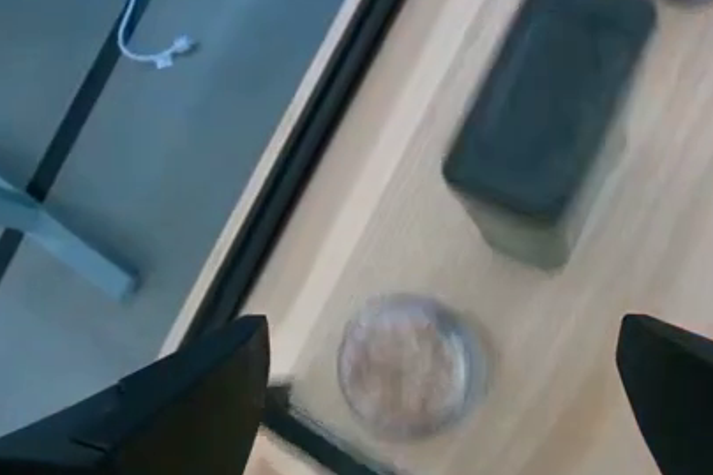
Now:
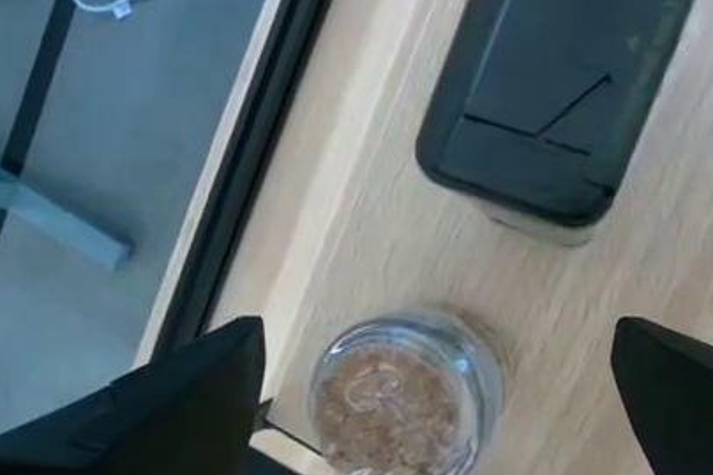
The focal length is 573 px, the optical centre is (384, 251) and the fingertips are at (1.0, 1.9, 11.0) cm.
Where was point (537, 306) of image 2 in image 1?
[517, 317]
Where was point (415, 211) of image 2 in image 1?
[427, 230]
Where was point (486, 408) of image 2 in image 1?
[472, 386]
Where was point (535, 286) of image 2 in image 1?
[517, 302]
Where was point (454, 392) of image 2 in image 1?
[452, 364]
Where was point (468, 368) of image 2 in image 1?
[464, 350]
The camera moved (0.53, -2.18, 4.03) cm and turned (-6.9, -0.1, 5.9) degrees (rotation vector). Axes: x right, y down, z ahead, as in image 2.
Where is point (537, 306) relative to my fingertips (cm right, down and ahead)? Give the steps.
In image 1: (517, 317)
Lens distortion: small
Corrected for the turn = (517, 317) rotated by (6.9, 0.1, -5.9) degrees = (520, 234)
Shift in y = 234 − 306 = -72 px
Pixels from centre = 234 − 251 = -17 px
Depth = (focal length × move down − pixels from centre × move ahead) / shift = (573 × (-2.18) − (-17) × 4.03) / (-72) = (-1249.14 − (-68.51)) / (-72) = -1180.63 / (-72) = 16.4 cm
Right of the camera = (x − centre x) × depth / focal length = (537 − 384) × 16.4 / 573 = 4.4 cm
Down from the camera = (y − centre y) × depth / focal length = (306 − 251) × 16.4 / 573 = 1.6 cm
Offset = (right, down, depth) − fingertips = (4.4, 1.6, 16.4) − (1.0, 1.9, 11.0) = (3.4, -0.3, 5.4) cm
Would the fingertips close on that exact spot? no
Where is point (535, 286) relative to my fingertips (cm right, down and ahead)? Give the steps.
In image 1: (517, 302)
Lens distortion: small
Corrected for the turn = (517, 302) rotated by (6.9, 0.1, -5.9) degrees = (519, 219)
Shift in y = 219 − 286 = -67 px
Pixels from centre = 219 − 251 = -32 px
Depth = (focal length × move down − pixels from centre × move ahead) / shift = (573 × (-2.18) − (-32) × 4.03) / (-67) = (-1249.14 − (-128.96)) / (-67) = -1120.18 / (-67) = 16.7 cm
Right of the camera = (x − centre x) × depth / focal length = (535 − 384) × 16.7 / 573 = 4.4 cm
Down from the camera = (y − centre y) × depth / focal length = (286 − 251) × 16.7 / 573 = 1.0 cm
Offset = (right, down, depth) − fingertips = (4.4, 1.0, 16.7) − (1.0, 1.9, 11.0) = (3.4, -0.9, 5.7) cm
Would the fingertips close on that exact spot? no
